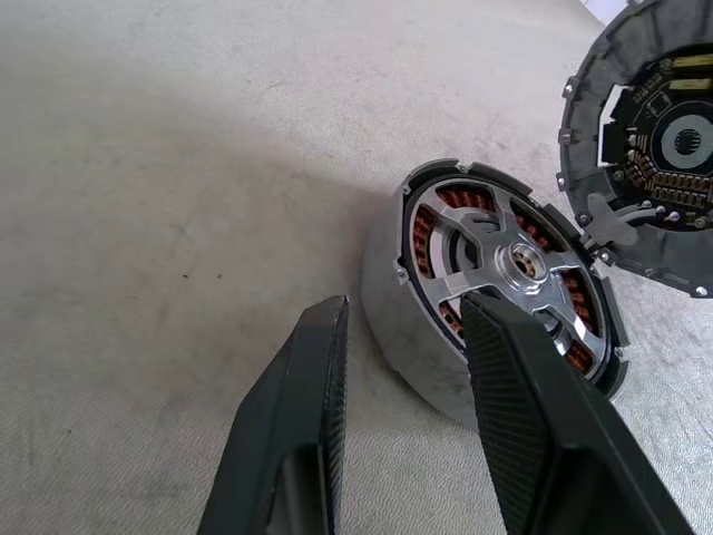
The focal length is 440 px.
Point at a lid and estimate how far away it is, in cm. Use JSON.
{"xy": [635, 177], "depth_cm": 14.1}
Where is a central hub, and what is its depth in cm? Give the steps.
Pixel: (520, 266)
Edges: (502, 246), (541, 284)
Size in the image = √((541 − 502)² + (284 − 246)²) = 54 px
Physical size ≈ 1.8 cm
Depth = focal length × physical size ÷ size in the image = 440 × 1.8 ÷ 54 = 14.7 cm
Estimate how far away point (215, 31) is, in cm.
18.8
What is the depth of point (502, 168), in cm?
23.1
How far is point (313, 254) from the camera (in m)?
0.147
